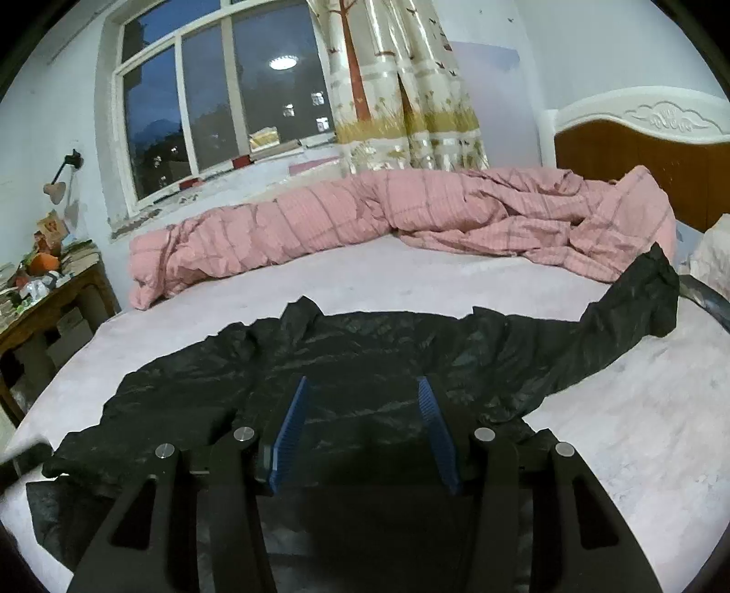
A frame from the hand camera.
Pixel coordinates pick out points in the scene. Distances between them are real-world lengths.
Input: The spot at pixel column 245, row 140 to the spot at pixel column 438, row 440, how far?
Output: Just about 55.4 in.
Input: Find the depth of the spot at pixel column 438, row 440.
Output: Depth: 3.3 in.
Input: Please report the distance between the lens and the spot at pixel column 150, row 345.
Output: It's about 19.8 in away.
